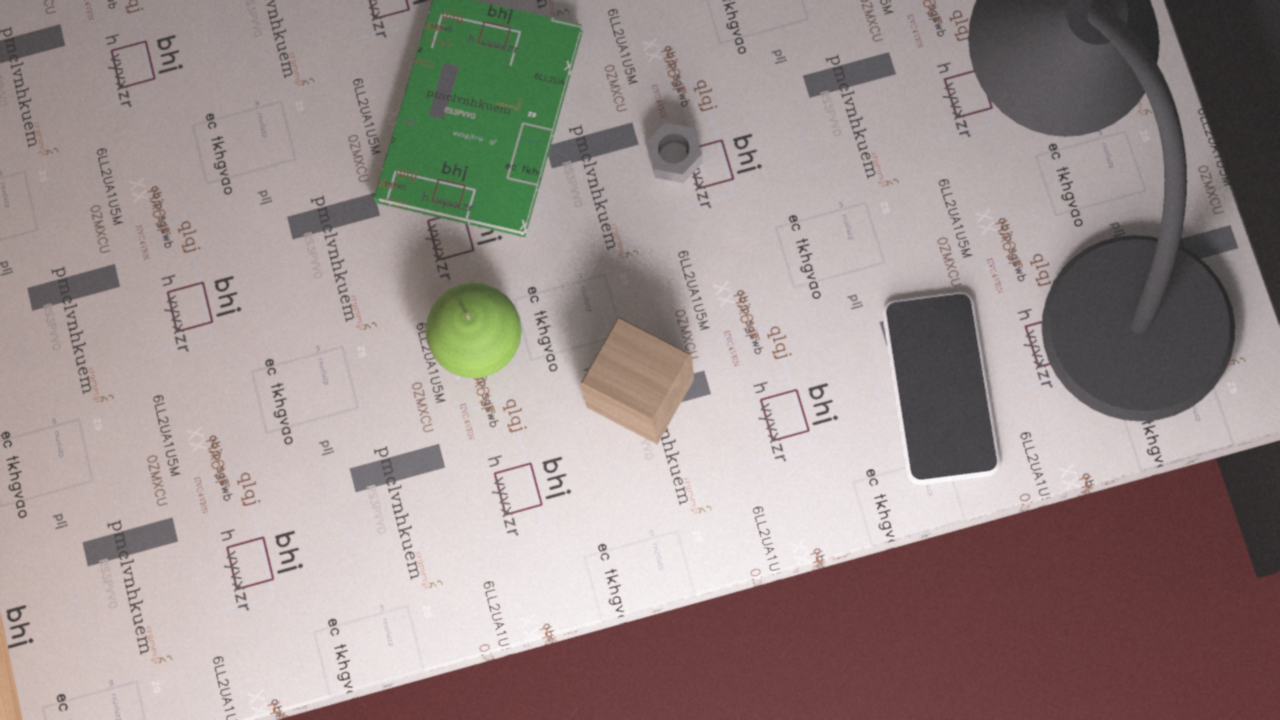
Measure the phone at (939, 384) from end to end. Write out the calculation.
Physical size ≈ 14.1 cm
Edges: (926, 296), (955, 479)
Size in the image = √((955 − 926)² + (479 − 296)²) = 185 px
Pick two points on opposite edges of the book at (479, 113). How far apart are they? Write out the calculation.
Physical size ≈ 12.1 cm
Edges: (404, 93), (553, 134)
Size in the image = √((553 − 404)² + (134 − 93)²) = 155 px
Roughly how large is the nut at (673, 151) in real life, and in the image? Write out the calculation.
Physical size ≈ 4.8 cm
Edges: (664, 123), (683, 181)
Size in the image = √((683 − 664)² + (181 − 123)²) = 61 px
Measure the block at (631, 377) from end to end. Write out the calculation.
Physical size ≈ 7.4 cm
Edges: (594, 358), (680, 403)
Size in the image = √((680 − 594)² + (403 − 358)²) = 97 px
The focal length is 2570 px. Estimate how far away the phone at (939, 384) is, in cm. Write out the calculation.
Distance = focal length × physical size ÷ size in the image = 2570 × 14.1 ÷ 185 = 195.9 cm
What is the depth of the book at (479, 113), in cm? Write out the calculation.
Distance = focal length × physical size ÷ size in the image = 2570 × 12.1 ÷ 155 = 200.6 cm
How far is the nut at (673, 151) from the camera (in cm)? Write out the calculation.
Distance = focal length × physical size ÷ size in the image = 2570 × 4.8 ÷ 61 = 202.2 cm
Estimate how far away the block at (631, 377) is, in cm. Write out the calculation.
Distance = focal length × physical size ÷ size in the image = 2570 × 7.4 ÷ 97 = 196.1 cm
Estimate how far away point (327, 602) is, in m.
1.902
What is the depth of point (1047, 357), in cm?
191.8
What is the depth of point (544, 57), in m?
1.991
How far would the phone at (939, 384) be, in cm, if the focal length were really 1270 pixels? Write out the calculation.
Distance = focal length × physical size ÷ size in the image = 1270 × 14.1 ÷ 185 = 96.8 cm
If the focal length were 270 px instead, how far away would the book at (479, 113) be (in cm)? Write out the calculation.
Distance = focal length × physical size ÷ size in the image = 270 × 12.1 ÷ 155 = 21.1 cm
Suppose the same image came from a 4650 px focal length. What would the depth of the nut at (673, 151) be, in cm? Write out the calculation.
Distance = focal length × physical size ÷ size in the image = 4650 × 4.8 ÷ 61 = 365.9 cm
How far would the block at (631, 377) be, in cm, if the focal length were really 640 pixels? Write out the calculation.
Distance = focal length × physical size ÷ size in the image = 640 × 7.4 ÷ 97 = 48.8 cm
